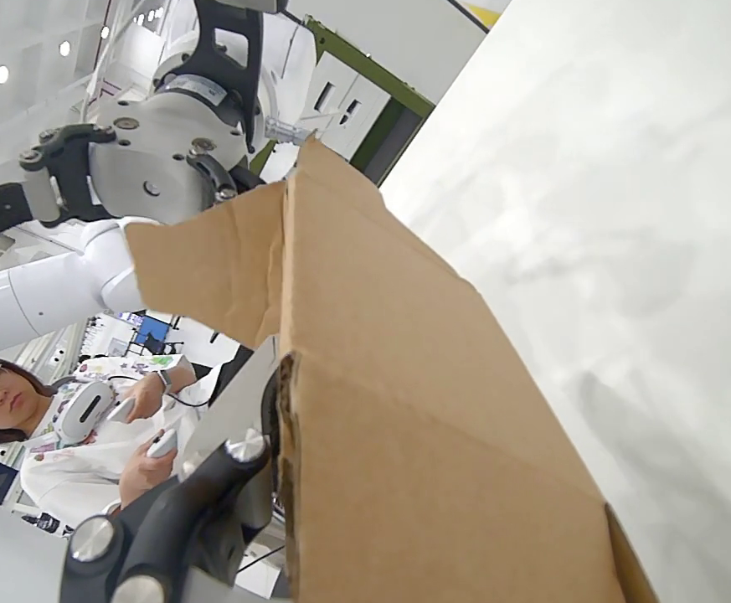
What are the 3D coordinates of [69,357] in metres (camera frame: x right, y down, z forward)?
(-3.633, 0.654, 4.439)

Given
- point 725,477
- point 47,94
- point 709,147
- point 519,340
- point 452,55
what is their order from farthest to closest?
point 47,94 → point 452,55 → point 519,340 → point 709,147 → point 725,477

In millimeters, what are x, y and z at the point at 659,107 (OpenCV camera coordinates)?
(182, -121, 265)

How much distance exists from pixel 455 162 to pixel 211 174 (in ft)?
1.081

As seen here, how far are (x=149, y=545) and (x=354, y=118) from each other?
1.672m

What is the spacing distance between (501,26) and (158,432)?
92.2 centimetres

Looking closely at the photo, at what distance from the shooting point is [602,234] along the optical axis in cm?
26.6

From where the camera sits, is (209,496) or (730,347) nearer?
(209,496)

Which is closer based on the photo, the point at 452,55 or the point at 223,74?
the point at 223,74

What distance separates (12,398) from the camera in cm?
75.6

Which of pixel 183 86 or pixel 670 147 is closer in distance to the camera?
pixel 183 86

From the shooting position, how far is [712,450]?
6.96 inches

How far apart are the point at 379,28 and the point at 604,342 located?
48.24 inches

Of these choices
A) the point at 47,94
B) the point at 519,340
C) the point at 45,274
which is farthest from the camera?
the point at 47,94

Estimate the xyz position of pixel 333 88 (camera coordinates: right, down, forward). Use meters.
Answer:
(-0.118, -0.796, 1.511)

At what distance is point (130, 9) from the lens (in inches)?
203.34

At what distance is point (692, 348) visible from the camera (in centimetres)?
20.0

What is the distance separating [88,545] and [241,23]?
226 millimetres

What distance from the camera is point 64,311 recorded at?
17.41 inches

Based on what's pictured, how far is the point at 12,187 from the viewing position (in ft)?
0.483

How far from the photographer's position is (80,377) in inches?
35.31

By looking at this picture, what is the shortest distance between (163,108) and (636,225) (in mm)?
270

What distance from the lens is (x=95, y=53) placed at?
5.372 metres
